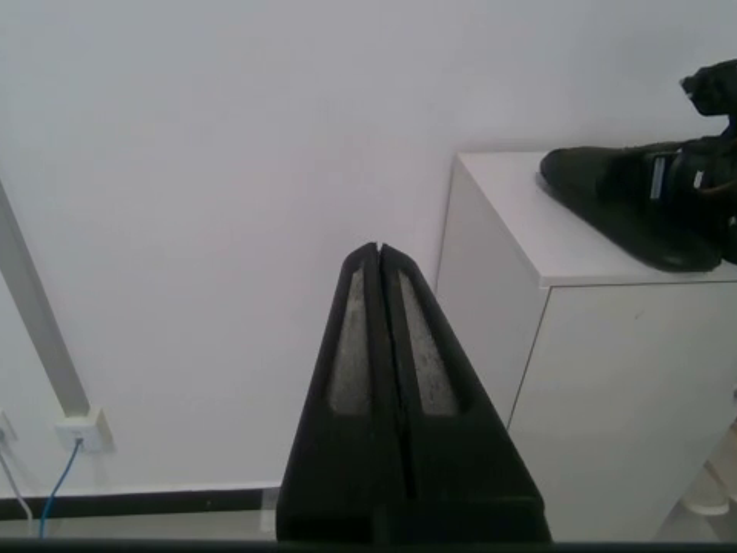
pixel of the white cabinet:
(508, 200)
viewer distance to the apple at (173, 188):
Not in this picture
